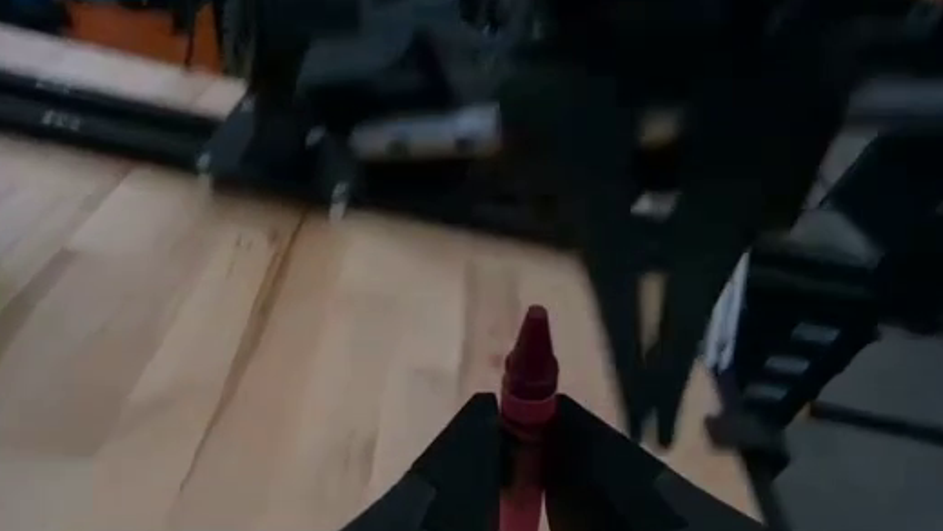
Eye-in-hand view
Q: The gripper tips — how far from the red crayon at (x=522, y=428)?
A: ~0.017 metres
